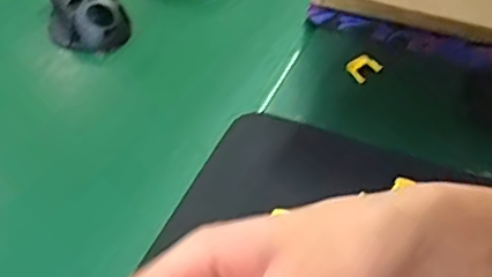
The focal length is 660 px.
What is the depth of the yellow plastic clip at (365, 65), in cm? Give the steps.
Edge pixels: (375, 59), (354, 80)
Real size ~ 2.8 cm
Size in pixels = sqrt((375 - 354)**2 + (80 - 59)**2) = 30 px
Distance = focal length * real size / size in pixels = 660 * 2.8 / 30 = 61.6 cm
